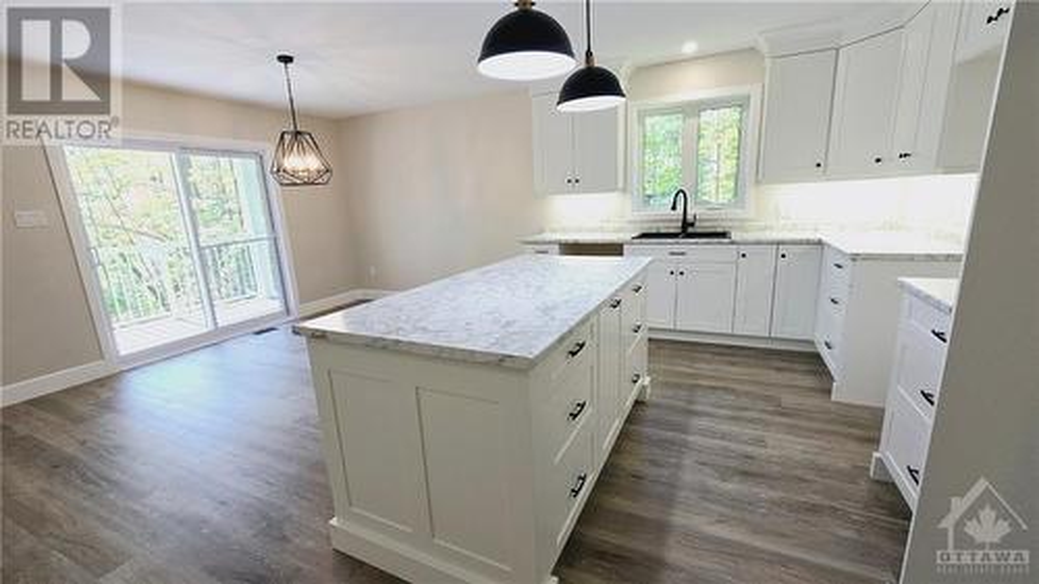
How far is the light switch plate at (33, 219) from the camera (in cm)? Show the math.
Opposite edges: (14, 219), (48, 219)
Physical size ≈ 25.2 cm
Size in pixels = 48 − 14 = 34 px
Focal length ≈ 430 px
Distance = focal length × physical size / size in pixels = 430 × 25.2 / 34 = 318.7 cm
